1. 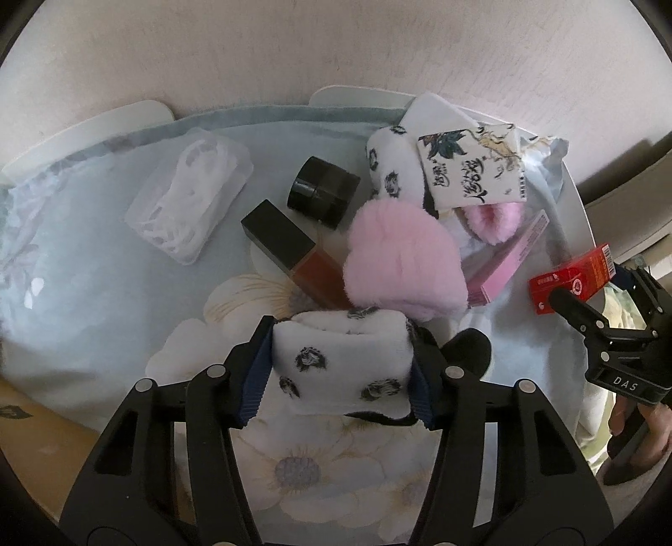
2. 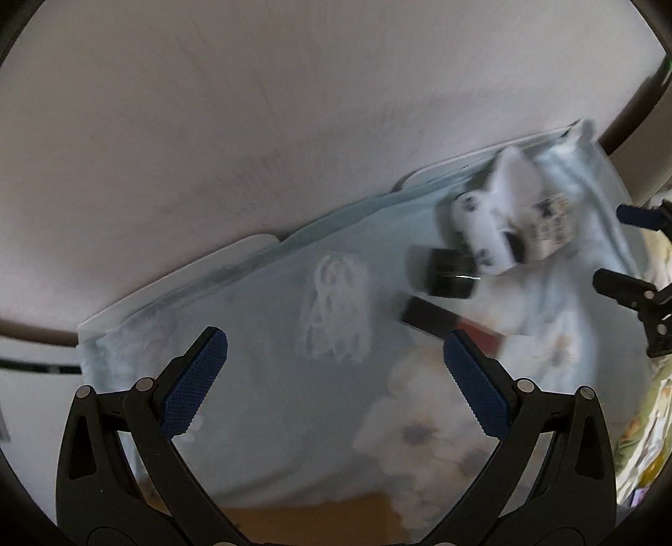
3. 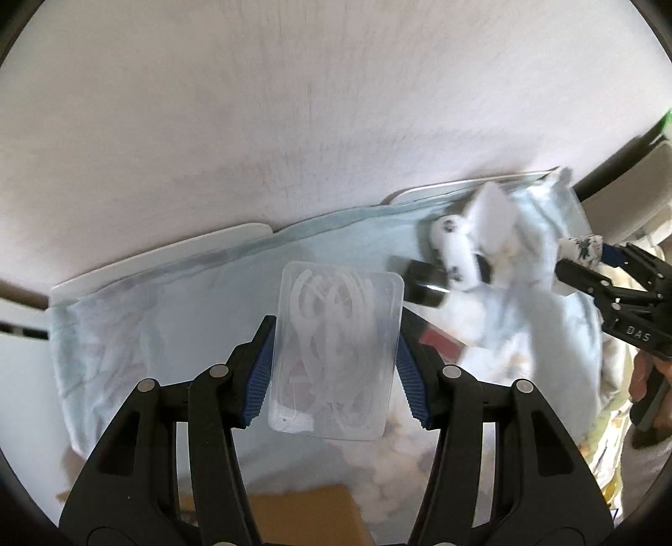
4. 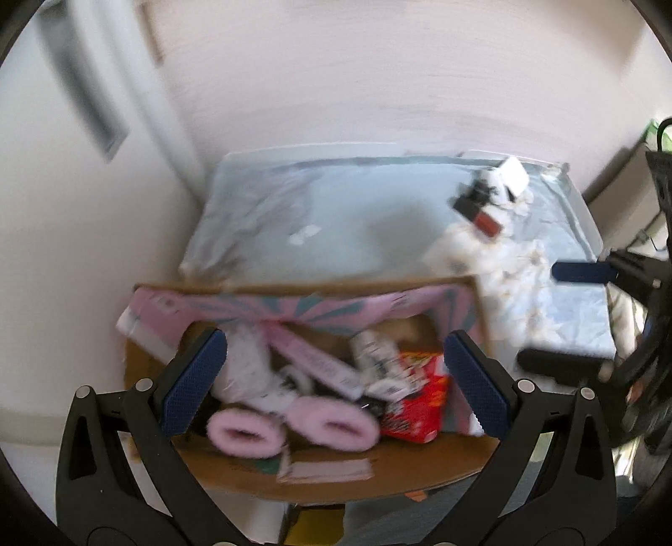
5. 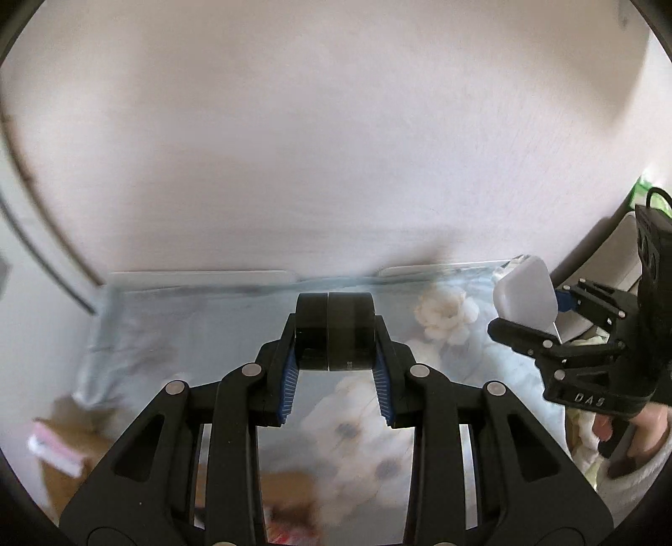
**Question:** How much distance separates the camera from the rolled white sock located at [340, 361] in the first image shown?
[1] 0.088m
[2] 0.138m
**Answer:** 1

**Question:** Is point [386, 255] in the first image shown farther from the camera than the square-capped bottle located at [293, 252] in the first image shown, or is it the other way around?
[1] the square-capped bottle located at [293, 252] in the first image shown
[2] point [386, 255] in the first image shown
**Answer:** 1

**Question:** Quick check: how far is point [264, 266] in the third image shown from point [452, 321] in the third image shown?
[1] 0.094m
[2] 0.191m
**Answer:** 2

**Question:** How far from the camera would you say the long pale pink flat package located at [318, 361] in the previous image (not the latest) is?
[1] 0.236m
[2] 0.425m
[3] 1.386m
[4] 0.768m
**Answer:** 1

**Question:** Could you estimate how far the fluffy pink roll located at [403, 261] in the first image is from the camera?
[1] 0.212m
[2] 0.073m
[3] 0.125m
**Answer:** 3

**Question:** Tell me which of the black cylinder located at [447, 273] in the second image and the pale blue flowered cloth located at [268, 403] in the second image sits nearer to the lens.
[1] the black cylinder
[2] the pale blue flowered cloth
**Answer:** 1

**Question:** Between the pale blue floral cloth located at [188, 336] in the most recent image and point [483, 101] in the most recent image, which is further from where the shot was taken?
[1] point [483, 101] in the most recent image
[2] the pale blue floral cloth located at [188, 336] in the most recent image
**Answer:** 2

